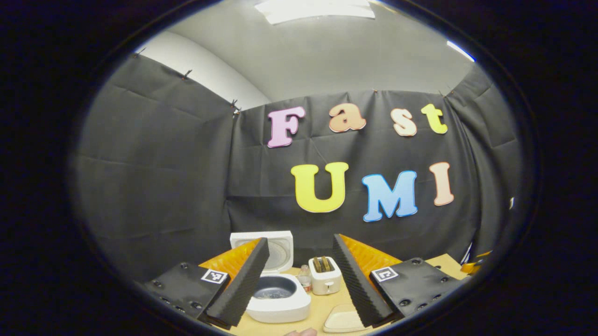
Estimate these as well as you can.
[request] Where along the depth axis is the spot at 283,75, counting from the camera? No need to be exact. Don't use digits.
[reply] two hundred twenty-nine centimetres
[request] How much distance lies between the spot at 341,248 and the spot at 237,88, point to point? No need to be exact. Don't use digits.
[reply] two hundred eighty-one centimetres
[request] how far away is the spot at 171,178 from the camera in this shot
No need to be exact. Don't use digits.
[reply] sixty-two centimetres
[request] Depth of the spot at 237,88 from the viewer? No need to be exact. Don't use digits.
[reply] two hundred five centimetres
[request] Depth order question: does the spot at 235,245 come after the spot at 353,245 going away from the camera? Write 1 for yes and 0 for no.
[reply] 1
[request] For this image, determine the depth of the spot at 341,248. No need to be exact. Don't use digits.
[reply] eleven centimetres
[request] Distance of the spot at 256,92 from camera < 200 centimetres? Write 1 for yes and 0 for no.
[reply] 0
